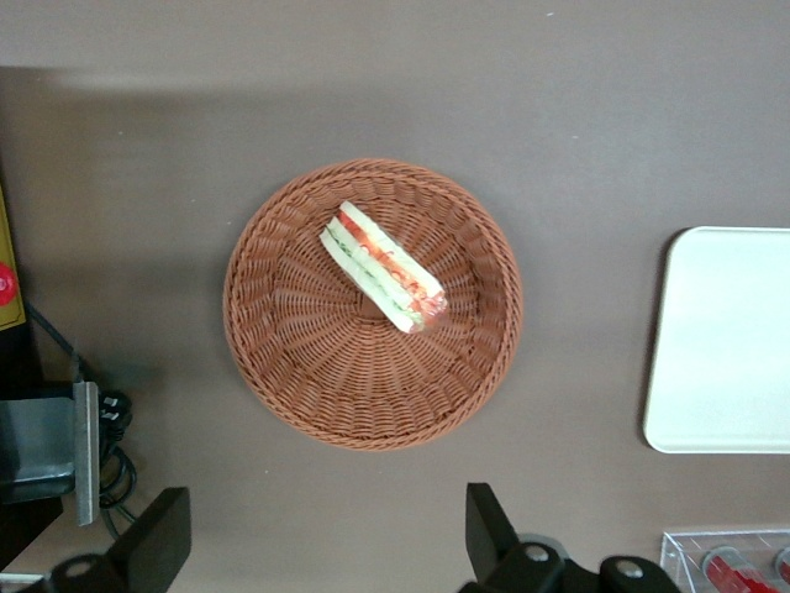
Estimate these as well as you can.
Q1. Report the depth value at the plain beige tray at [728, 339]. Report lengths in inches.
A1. ~21.4 inches.

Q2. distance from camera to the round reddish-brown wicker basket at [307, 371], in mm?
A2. ~525 millimetres.

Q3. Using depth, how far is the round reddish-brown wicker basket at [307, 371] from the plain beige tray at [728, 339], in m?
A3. ~0.479 metres.

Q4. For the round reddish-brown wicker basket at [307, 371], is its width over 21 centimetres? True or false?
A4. True.

